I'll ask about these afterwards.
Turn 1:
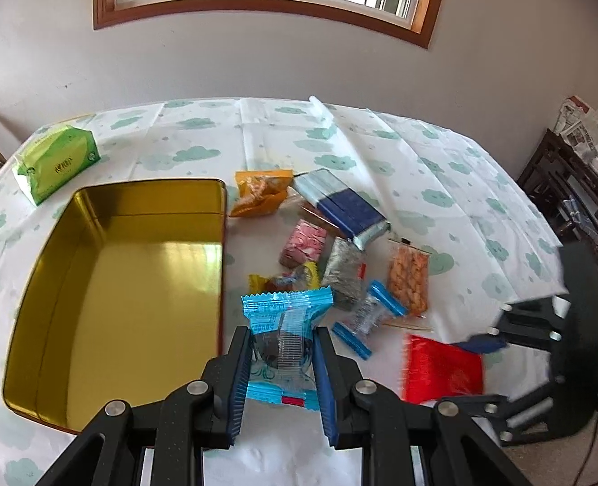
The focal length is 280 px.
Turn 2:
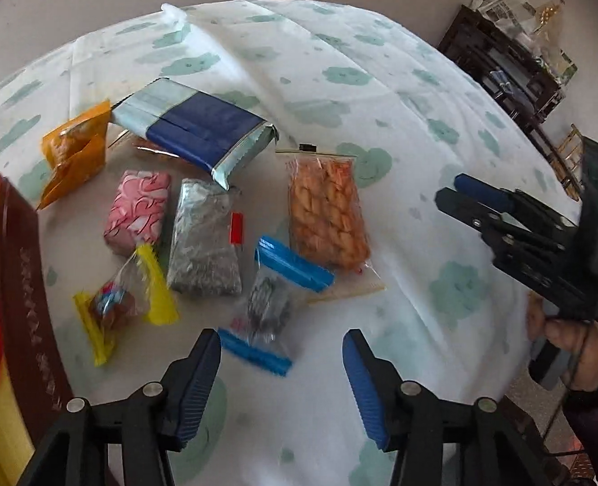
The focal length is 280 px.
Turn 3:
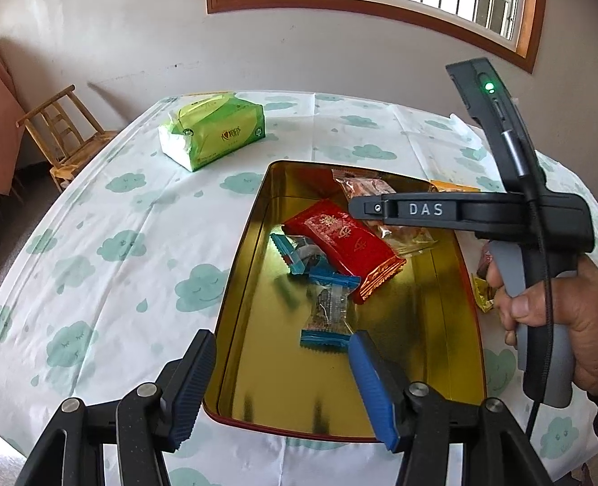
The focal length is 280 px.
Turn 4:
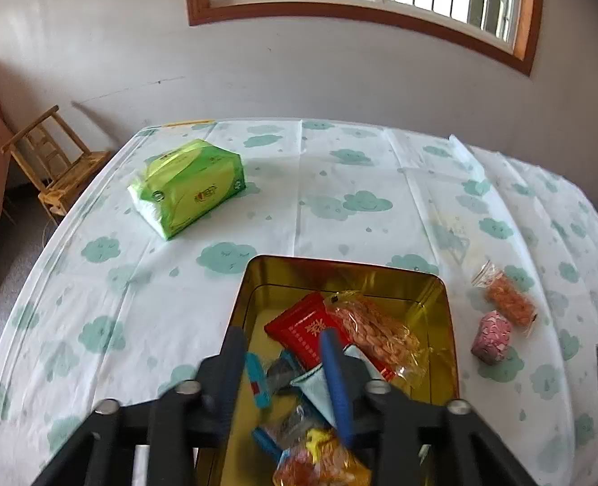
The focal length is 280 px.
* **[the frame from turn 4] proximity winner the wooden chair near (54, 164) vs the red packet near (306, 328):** red packet
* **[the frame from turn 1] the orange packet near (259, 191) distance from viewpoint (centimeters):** 28.7
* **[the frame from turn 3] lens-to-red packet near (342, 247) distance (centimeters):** 24.3
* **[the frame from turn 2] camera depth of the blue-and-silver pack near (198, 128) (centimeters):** 14.9
